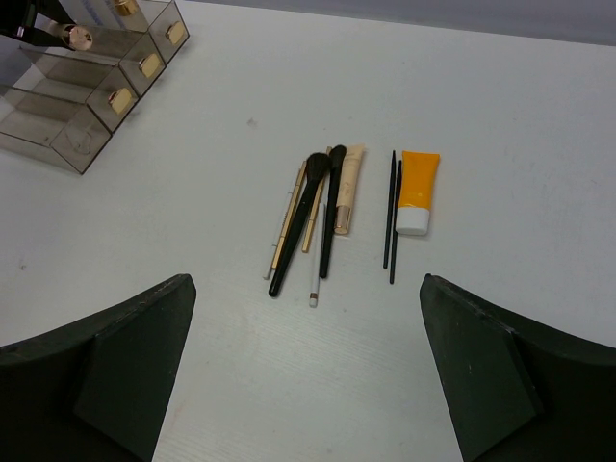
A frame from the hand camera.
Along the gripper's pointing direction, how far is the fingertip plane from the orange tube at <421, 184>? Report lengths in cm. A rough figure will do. Roughly 24 centimetres.
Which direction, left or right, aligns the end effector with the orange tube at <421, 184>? right
